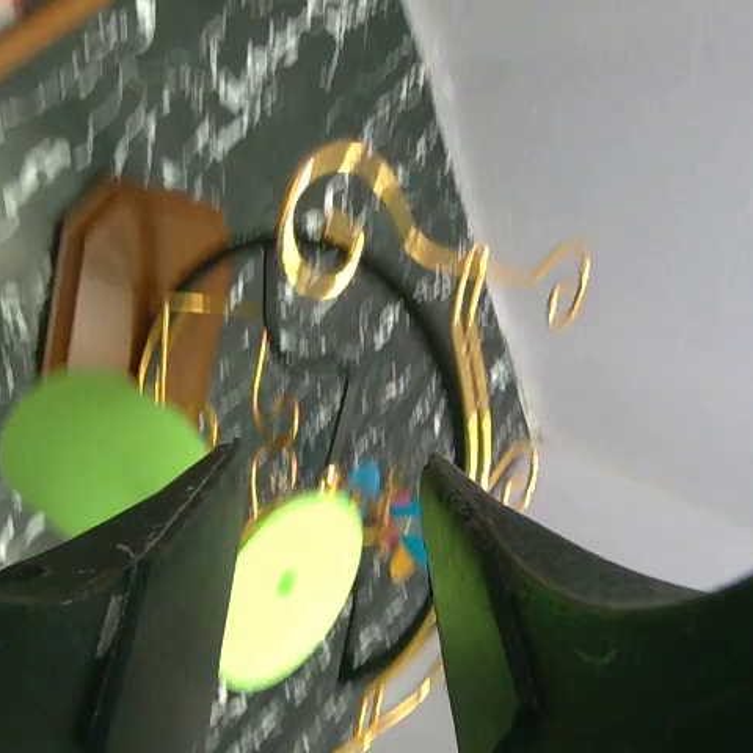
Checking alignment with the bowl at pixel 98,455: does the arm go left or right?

left

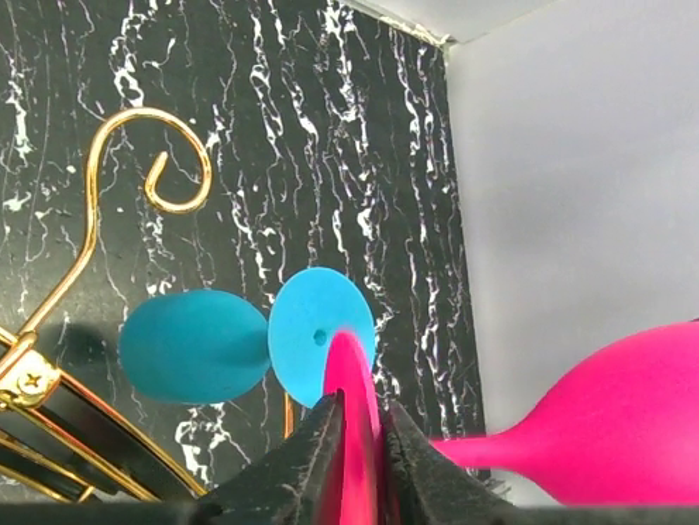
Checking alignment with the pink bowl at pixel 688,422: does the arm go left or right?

right

